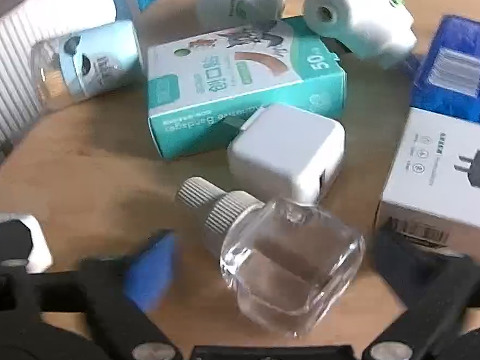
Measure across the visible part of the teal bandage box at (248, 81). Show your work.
Real size ≈ 9.1 cm
Edges: (148, 106), (337, 59)
Size in pixels = √((337 - 148)² + (106 - 59)²) = 195 px
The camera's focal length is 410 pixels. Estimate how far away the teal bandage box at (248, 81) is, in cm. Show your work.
Distance = focal length × real size / size in pixels = 410 × 9.1 / 195 = 19.1 cm
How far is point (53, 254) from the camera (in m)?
0.154
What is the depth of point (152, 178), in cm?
18.1
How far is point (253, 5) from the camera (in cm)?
25.4
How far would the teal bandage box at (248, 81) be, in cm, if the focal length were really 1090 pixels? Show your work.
Distance = focal length × real size / size in pixels = 1090 × 9.1 / 195 = 50.9 cm
